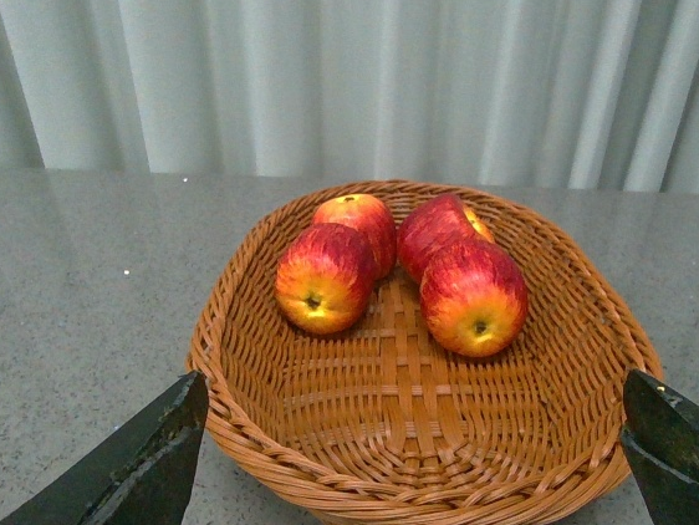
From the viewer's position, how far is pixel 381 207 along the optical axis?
0.377 metres

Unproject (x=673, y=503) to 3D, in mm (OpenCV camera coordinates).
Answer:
(55, 41, 81)

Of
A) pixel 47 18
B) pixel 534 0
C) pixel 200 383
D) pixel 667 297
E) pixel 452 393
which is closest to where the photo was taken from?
pixel 200 383

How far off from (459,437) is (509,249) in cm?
17.8

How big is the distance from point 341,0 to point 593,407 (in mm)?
527

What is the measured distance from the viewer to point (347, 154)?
67.4 centimetres

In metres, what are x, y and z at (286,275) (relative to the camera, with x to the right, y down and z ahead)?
(-0.039, 0.008, 0.311)

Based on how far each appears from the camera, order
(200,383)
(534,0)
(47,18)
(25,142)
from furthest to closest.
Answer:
(25,142) → (47,18) → (534,0) → (200,383)

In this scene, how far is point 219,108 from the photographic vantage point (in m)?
0.661

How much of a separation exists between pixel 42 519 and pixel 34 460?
245mm

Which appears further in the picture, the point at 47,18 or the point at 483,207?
the point at 47,18

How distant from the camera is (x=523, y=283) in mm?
295

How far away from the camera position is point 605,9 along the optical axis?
550 mm

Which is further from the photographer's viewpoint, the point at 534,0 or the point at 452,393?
the point at 534,0

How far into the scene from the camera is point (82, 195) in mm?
596

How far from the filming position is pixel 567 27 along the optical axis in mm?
576

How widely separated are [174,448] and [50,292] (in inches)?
15.21

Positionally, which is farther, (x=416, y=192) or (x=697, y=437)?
(x=416, y=192)

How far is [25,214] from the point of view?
0.547m

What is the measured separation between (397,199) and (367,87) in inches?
9.35

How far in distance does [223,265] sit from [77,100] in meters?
0.377

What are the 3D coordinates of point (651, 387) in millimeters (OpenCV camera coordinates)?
(55, 23, 88)

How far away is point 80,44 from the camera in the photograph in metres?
0.627
